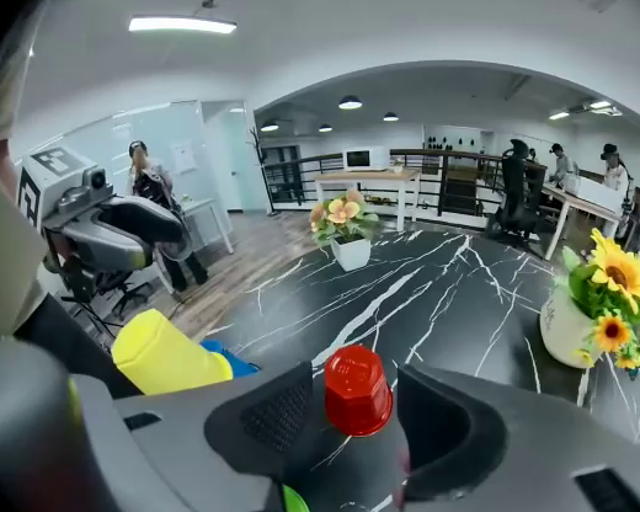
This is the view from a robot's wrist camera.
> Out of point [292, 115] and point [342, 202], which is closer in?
From the camera's viewpoint, the closer of point [292, 115] and point [342, 202] is point [342, 202].
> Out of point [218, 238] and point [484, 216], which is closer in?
From the camera's viewpoint, the closer of point [218, 238] and point [484, 216] is point [484, 216].
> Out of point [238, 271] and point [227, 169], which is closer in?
From the camera's viewpoint, the closer of point [238, 271] and point [227, 169] is point [238, 271].
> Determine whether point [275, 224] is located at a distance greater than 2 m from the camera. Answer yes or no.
Yes.
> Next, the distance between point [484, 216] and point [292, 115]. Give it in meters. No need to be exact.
The direct distance between point [484, 216] and point [292, 115] works out to 5.1 m.
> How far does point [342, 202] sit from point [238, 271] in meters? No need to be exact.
Measured in 3D, the distance from point [238, 271] to point [342, 202] is 2.0 m.
